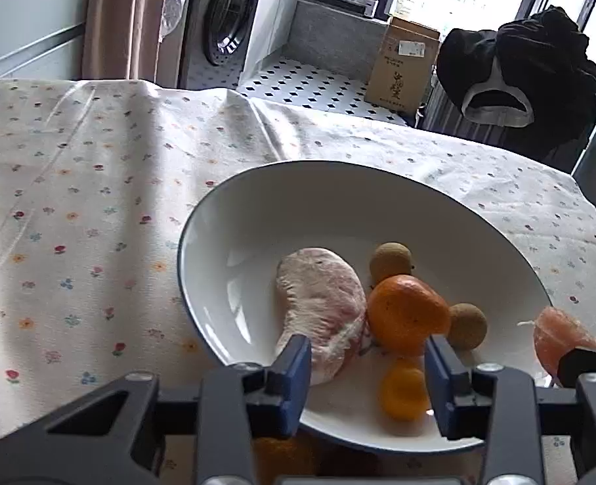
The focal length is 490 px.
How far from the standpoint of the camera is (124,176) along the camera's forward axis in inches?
12.82

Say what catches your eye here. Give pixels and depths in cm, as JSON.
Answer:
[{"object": "white bowl", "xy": [219, 211], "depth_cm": 26.5}]

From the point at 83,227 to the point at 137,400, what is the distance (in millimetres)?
220

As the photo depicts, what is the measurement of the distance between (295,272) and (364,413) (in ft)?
0.284

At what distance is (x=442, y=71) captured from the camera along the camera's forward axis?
114.3cm

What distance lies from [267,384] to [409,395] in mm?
132

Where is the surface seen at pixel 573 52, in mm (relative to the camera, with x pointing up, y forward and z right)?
(484, 1018, 681)

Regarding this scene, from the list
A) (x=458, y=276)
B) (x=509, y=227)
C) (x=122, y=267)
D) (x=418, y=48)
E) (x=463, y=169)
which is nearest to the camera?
(x=122, y=267)

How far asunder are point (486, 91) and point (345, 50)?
1703 millimetres

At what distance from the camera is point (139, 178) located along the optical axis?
318 millimetres

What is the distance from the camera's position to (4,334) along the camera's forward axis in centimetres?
20.8

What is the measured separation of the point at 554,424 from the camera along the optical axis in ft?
0.273

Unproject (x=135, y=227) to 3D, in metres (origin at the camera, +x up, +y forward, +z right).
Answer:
(0.009, 0.283, -0.098)

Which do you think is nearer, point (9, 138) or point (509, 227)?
point (9, 138)

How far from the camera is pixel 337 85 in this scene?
256.1cm

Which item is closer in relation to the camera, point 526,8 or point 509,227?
point 509,227

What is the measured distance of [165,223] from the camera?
28.8cm

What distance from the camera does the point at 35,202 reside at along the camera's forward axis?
28.6 centimetres
